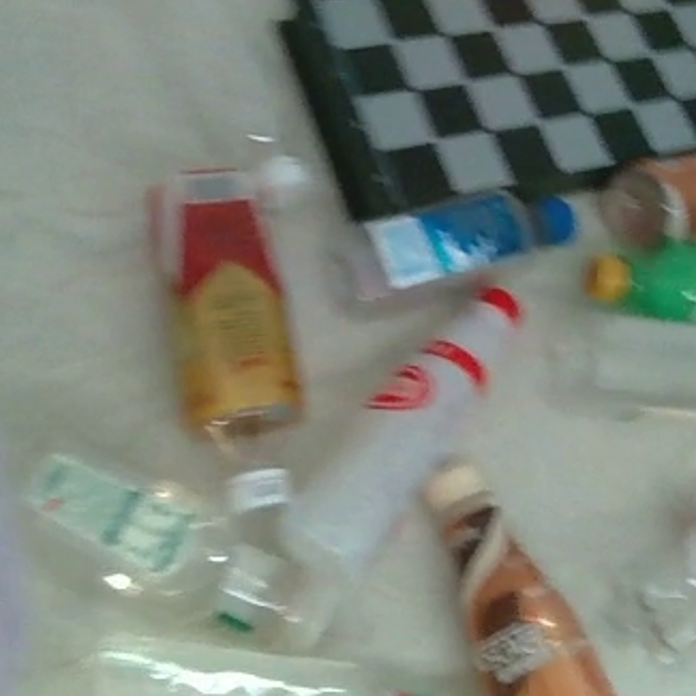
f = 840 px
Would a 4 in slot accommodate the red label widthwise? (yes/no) Yes.
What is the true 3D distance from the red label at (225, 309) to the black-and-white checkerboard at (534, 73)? roughly 11.5 in
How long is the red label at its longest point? Looks like 5.7 in.
